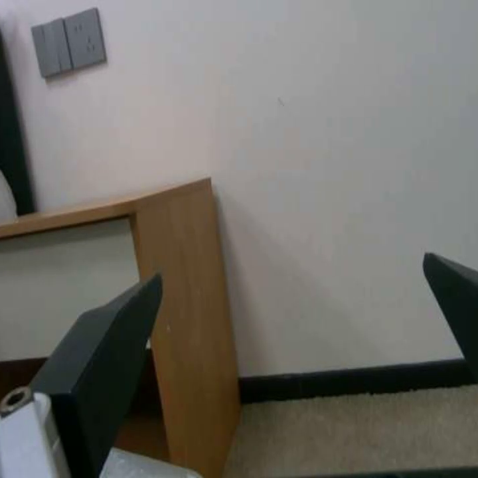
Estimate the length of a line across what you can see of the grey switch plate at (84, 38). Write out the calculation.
Real size ≈ 8.4 cm
Opposite edges: (68, 41), (102, 35)
Size in the image = sqrt((102 - 68)^2 + (41 - 35)^2) = 35 px
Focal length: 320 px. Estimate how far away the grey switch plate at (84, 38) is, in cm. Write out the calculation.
Depth = focal length * real size / size in the image = 320 * 8.4 / 35 = 76.8 cm
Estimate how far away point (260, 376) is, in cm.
84.2
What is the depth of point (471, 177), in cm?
68.8
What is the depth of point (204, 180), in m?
0.713
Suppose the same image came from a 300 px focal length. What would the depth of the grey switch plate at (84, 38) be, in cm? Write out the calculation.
Depth = focal length * real size / size in the image = 300 * 8.4 / 35 = 72.0 cm
